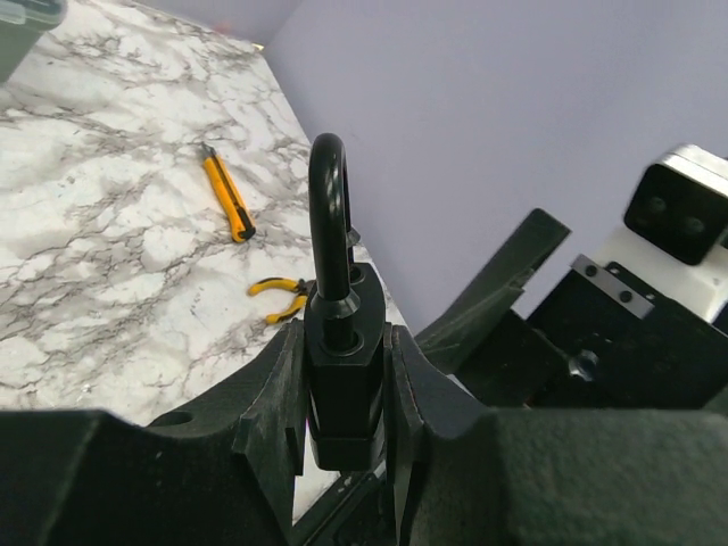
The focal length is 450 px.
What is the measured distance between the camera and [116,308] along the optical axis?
42.2 centimetres

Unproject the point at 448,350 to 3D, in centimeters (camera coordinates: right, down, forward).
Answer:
(3.8, 3.4, 21.0)

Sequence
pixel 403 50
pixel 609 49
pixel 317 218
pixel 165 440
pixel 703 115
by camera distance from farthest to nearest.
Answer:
pixel 403 50, pixel 609 49, pixel 703 115, pixel 317 218, pixel 165 440

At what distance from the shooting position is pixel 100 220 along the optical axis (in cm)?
45.0

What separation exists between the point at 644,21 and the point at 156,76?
26.02 inches

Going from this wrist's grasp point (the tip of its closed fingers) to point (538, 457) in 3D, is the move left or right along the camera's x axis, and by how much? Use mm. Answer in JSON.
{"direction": "right", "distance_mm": 19}

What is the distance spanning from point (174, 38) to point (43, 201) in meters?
0.387

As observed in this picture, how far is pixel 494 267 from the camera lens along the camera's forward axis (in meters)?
0.218

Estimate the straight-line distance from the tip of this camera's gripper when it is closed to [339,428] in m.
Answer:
0.030

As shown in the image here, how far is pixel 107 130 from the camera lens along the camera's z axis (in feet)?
1.647

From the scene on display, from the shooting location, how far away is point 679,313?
192 millimetres

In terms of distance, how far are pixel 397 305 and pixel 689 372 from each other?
657 millimetres

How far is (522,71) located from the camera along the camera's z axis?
2.190 feet

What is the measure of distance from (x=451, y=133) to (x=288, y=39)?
38.3 centimetres

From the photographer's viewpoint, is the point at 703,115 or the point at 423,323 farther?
the point at 423,323

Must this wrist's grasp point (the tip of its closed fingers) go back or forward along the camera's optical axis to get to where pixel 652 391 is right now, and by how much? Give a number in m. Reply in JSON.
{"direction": "forward", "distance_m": 0.043}

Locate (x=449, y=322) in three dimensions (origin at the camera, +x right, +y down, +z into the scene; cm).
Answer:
(3.7, 2.0, 20.0)

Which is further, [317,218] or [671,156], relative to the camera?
[671,156]

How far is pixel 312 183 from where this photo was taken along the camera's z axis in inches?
4.11

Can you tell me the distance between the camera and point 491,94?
695mm

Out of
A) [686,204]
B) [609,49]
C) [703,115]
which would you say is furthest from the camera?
[609,49]

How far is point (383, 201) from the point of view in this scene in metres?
0.815

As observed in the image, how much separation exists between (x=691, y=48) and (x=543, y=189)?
0.246 meters

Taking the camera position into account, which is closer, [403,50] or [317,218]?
[317,218]

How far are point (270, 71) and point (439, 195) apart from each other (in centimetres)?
40.7

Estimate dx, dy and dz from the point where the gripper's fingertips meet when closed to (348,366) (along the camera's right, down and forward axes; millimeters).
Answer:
(2, 5, -28)

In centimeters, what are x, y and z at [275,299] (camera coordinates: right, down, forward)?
(-12.1, 2.8, 58.9)
